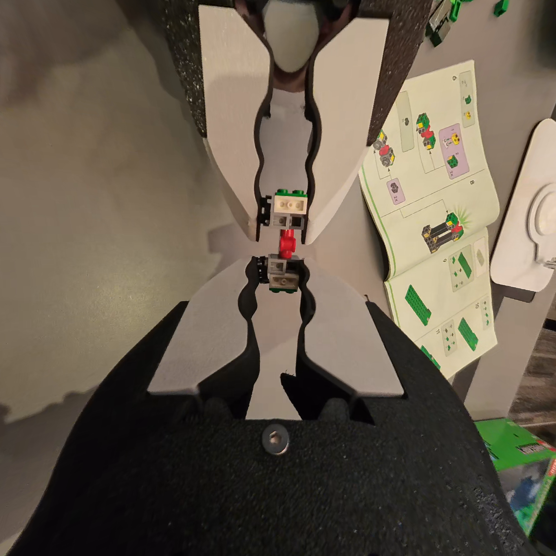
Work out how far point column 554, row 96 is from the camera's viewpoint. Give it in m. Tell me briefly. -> Its depth is about 0.310 m.
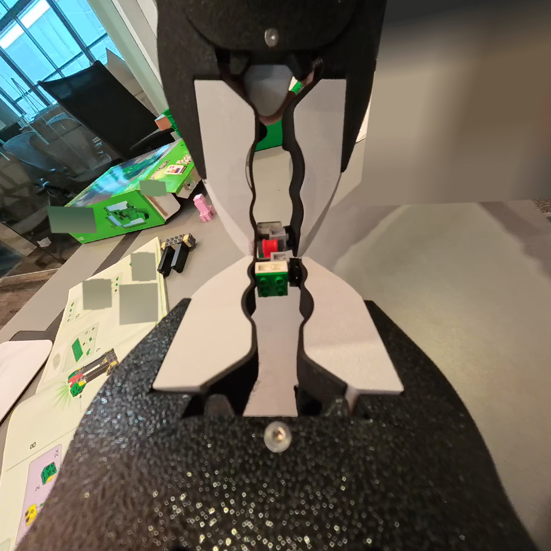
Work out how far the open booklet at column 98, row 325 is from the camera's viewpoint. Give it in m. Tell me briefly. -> Its depth is about 0.315 m.
